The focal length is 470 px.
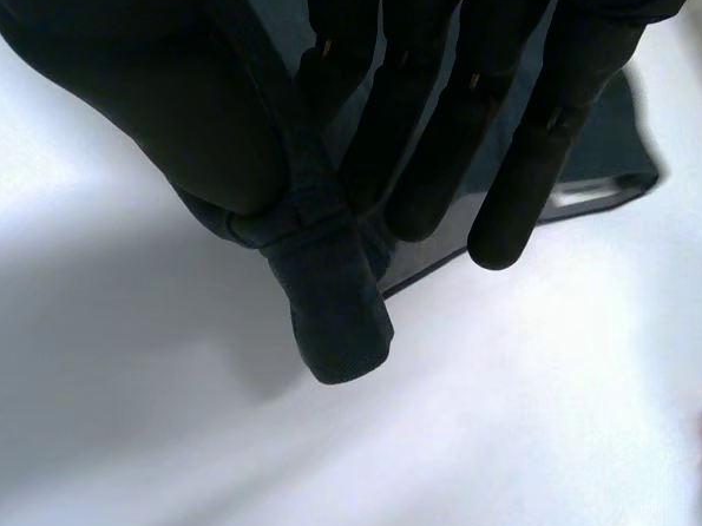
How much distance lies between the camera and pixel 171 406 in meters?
0.175

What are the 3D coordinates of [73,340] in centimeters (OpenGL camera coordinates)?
(-9.9, -2.8, -16.6)

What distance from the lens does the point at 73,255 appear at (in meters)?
0.173

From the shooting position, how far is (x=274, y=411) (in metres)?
0.194

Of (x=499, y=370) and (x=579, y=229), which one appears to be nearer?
(x=499, y=370)

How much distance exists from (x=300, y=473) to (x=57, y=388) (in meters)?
0.097

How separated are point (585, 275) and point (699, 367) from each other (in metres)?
0.144

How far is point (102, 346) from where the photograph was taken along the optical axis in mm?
170

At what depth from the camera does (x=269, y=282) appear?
208 millimetres

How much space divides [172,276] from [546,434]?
221 mm

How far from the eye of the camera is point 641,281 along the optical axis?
1.172 ft

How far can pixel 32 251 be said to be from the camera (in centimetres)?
16.7

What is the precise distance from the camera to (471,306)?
26.3cm

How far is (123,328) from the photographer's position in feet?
0.572

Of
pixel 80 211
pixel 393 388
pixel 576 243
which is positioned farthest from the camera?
pixel 576 243

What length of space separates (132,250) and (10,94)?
75 mm

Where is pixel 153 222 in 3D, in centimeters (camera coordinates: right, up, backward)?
(-8.1, 1.7, -19.0)

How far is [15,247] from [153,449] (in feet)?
0.288

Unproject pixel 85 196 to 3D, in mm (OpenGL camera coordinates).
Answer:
(-103, 26, -180)

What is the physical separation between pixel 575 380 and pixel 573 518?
7.7 centimetres

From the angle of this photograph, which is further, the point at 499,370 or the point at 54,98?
the point at 499,370

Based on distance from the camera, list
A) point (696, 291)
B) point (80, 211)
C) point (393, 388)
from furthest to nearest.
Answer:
1. point (696, 291)
2. point (393, 388)
3. point (80, 211)

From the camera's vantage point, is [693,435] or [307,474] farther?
[693,435]
